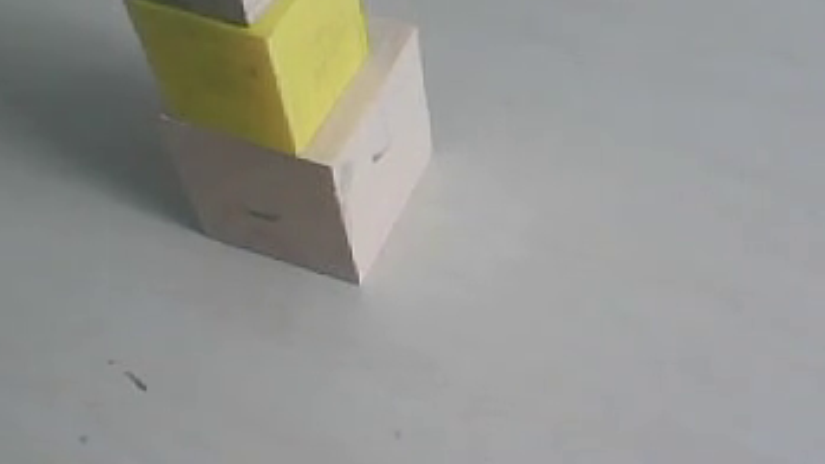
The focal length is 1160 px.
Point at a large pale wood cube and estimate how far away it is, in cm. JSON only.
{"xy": [320, 209], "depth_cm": 47.4}
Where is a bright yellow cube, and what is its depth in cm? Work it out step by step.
Pixel: (261, 84)
Edges: (163, 90), (362, 22)
Size in the image = sqrt((362 - 163)**2 + (90 - 22)**2) = 210 px
True size ~ 8.1 cm
Distance = focal length * true size / size in the image = 1160 * 8.1 / 210 = 44.7 cm
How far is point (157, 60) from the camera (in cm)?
43.6
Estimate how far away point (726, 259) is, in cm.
49.6
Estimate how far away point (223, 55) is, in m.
0.416
